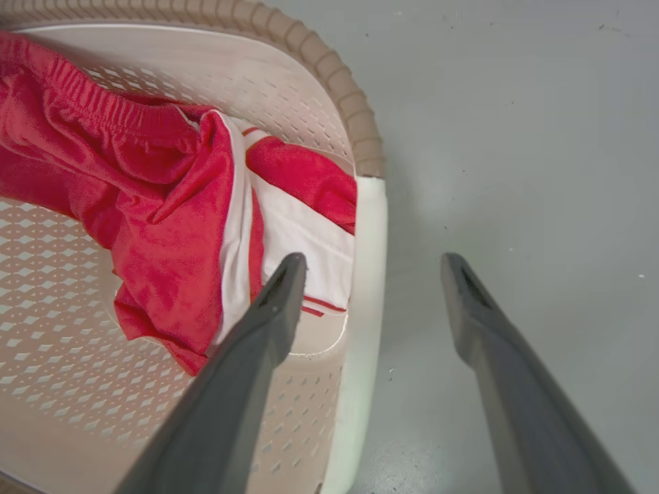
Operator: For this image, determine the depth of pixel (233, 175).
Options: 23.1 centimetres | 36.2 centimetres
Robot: 23.1 centimetres
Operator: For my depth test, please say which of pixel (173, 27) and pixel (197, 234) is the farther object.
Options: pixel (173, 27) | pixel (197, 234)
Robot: pixel (197, 234)
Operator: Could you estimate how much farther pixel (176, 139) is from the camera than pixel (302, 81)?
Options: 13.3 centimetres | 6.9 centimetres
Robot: 6.9 centimetres
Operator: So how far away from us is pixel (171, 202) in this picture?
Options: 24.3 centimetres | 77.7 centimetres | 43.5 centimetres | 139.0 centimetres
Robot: 24.3 centimetres
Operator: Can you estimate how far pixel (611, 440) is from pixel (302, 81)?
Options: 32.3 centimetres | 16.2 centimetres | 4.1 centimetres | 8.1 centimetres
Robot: 32.3 centimetres
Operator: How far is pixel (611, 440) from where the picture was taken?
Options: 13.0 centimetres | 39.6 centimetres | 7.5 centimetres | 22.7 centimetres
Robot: 22.7 centimetres
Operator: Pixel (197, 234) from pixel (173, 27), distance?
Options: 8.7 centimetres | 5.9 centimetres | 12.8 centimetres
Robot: 12.8 centimetres
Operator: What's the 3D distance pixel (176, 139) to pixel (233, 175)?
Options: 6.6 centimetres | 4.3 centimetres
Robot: 4.3 centimetres
